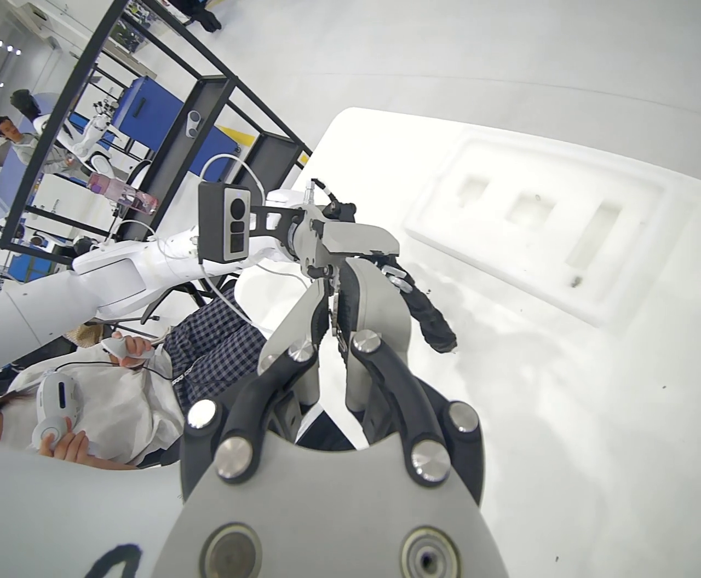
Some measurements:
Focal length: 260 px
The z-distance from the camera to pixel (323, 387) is 50 cm.
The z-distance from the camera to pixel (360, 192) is 58 cm.
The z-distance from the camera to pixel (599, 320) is 29 cm.
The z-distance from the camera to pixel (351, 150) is 63 cm.
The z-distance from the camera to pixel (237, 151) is 219 cm.
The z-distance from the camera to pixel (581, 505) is 27 cm.
